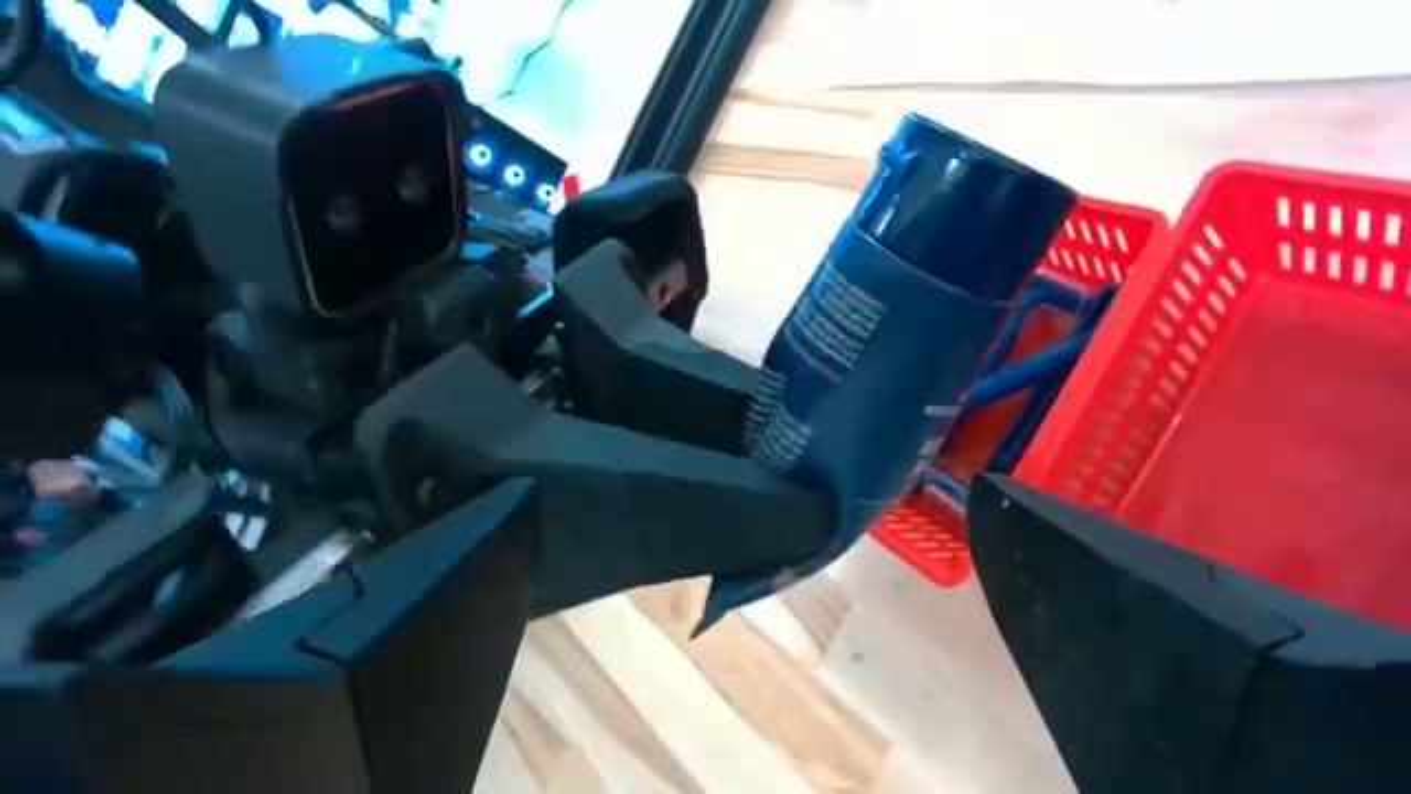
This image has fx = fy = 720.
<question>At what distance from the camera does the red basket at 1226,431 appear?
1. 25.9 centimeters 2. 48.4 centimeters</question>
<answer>1</answer>
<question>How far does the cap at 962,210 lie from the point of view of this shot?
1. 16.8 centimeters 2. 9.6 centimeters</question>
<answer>2</answer>
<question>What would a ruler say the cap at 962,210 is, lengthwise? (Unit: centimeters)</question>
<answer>2.5 centimeters</answer>
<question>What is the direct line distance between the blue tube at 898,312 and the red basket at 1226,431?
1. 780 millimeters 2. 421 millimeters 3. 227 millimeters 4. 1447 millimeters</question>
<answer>3</answer>
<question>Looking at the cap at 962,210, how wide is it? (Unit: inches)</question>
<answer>0.7 inches</answer>
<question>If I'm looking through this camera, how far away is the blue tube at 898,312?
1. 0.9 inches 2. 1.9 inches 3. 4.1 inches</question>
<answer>3</answer>
